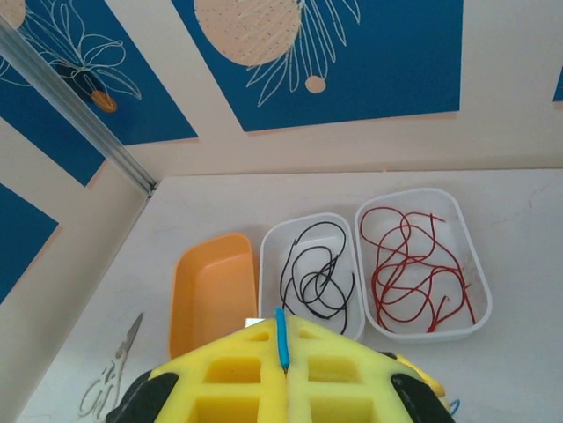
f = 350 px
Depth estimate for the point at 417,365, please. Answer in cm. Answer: about 48.2 centimeters
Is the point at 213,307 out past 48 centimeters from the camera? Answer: yes
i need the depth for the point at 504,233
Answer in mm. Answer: about 548 millimeters
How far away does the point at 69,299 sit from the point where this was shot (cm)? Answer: about 81.8 centimeters
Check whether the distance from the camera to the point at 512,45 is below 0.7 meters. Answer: yes
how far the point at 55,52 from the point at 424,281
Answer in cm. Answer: about 82.4 centimeters
